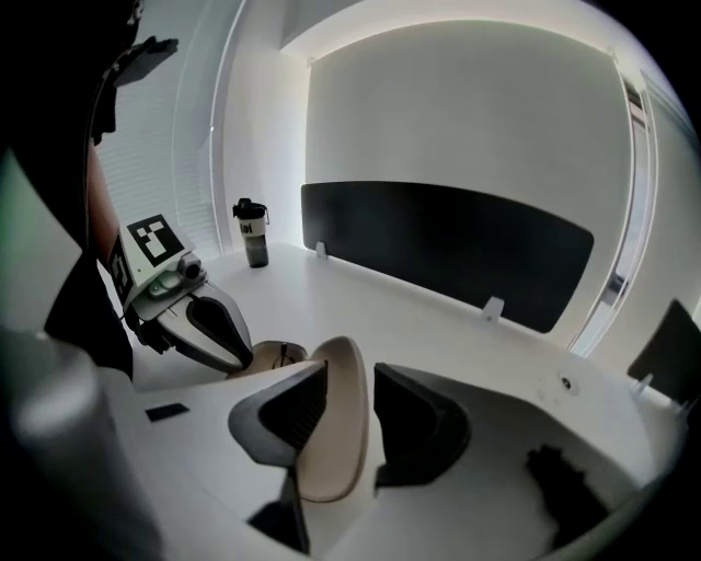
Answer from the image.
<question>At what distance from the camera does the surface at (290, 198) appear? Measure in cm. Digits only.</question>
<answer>75.5</answer>
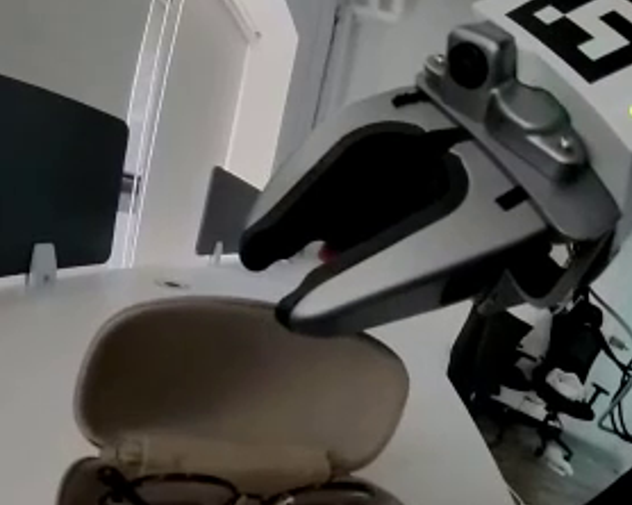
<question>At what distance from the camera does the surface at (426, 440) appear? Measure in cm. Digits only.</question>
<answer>30.3</answer>
